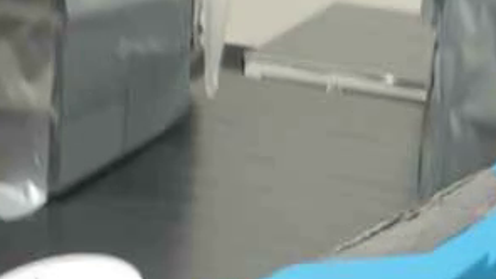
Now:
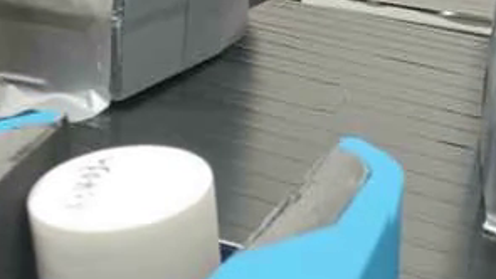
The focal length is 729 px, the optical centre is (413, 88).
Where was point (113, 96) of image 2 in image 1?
[50, 187]
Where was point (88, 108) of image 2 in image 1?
[25, 201]
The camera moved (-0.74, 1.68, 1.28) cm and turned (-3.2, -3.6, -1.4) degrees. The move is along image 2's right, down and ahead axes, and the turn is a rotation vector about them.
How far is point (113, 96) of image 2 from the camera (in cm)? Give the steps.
In image 1: (50, 187)
Lens distortion: small
With the camera's turn undone = (50, 187) rotated by (3.2, 3.6, 1.4) degrees = (106, 136)
Shift in y = 136 − 96 = 40 px
Pixels from centre = 136 − 88 = 48 px
Depth = (focal length × move down − pixels from centre × move ahead) ÷ shift = (729 × 1.68 − 48 × 1.28) ÷ 40 = (1224.72 − 61.44) ÷ 40 = 1163.28 ÷ 40 = 29.1 cm
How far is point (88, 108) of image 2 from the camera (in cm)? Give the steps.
In image 1: (25, 201)
Lens distortion: too large to triangulate
Depth by eye ≈ 28.9 cm
